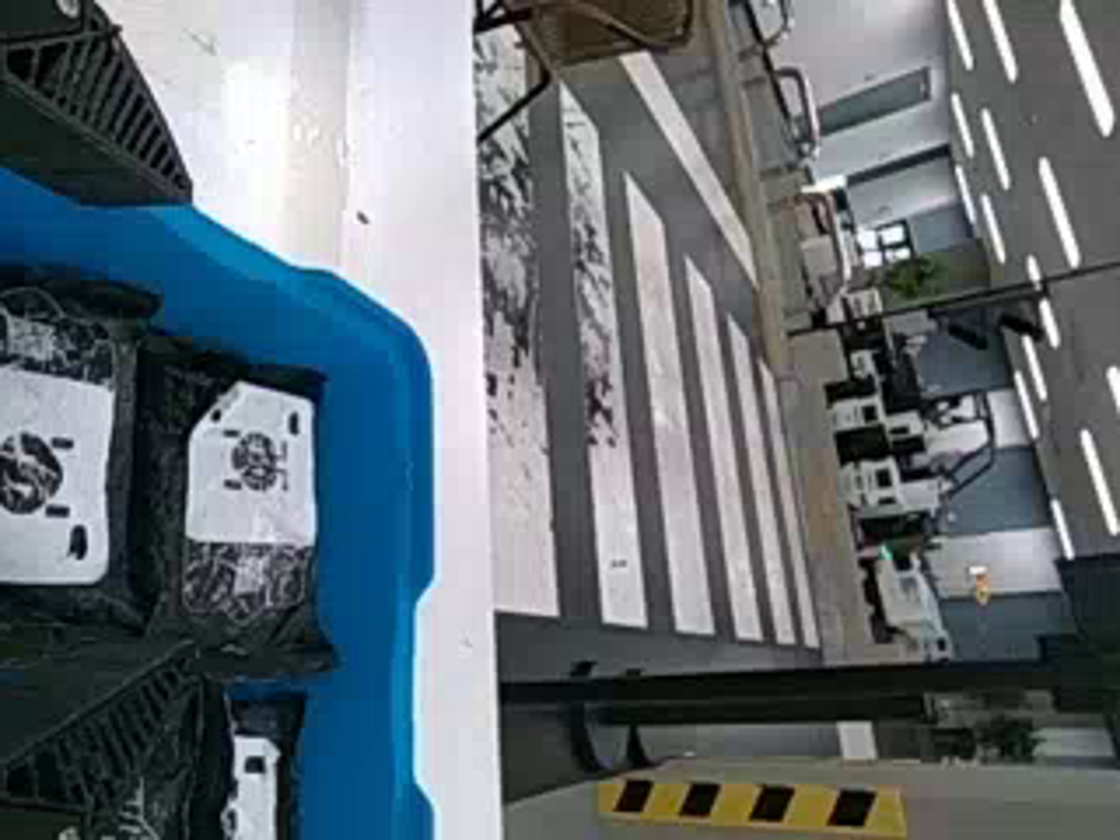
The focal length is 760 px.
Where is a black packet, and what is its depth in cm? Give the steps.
Pixel: (225, 428)
Endpoints: (220, 355), (236, 669)
Size in pixels = sqrt((236 - 220)**2 + (669 - 355)**2) = 314 px
Actual size ~ 12.8 cm
Distance = focal length * actual size / size in pixels = 760 * 12.8 / 314 = 31.0 cm
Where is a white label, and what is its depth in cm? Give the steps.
Pixel: (8, 512)
Endpoints: (6, 583), (15, 374)
Size in pixels = sqrt((15 - 6)**2 + (583 - 374)**2) = 209 px
Actual size ~ 6.4 cm
Distance = focal length * actual size / size in pixels = 760 * 6.4 / 209 = 23.3 cm
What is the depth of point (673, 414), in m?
3.675
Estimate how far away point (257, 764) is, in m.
0.295
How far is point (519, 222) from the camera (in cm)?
260.5
